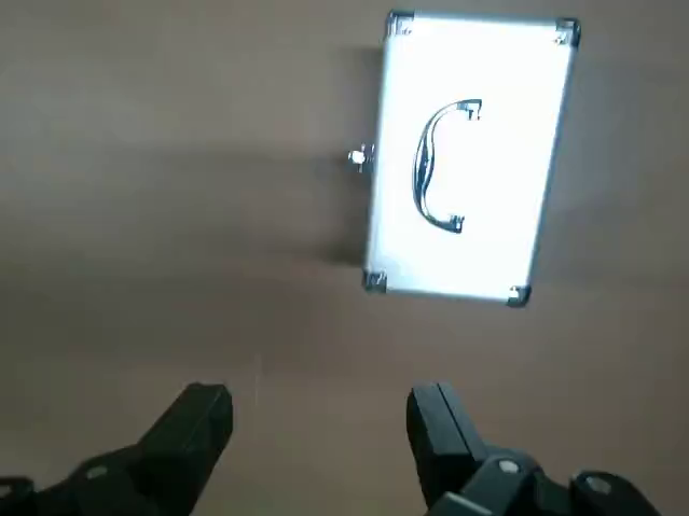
> How do pixel (541, 322) and the curved metal handle at pixel (427, 167) compare, which is closer to the camera?
The curved metal handle at pixel (427, 167).
> How do the metal latch at pixel (363, 158) and pixel (666, 262) compare, which is closer to the camera?
The metal latch at pixel (363, 158).
> How do pixel (266, 150) and pixel (500, 106) compare, which is closer to the camera?
Pixel (500, 106).
> Under 34 inches from the camera, pixel (116, 55)?
Yes.
> How far back from the lens is pixel (134, 195) in inches?
21.8 inches.
> Camera-to-pixel (464, 345) range in inches?
22.2 inches.
> Can you measure pixel (666, 262) to the metal latch at pixel (363, 158) in inches?
16.1 inches.
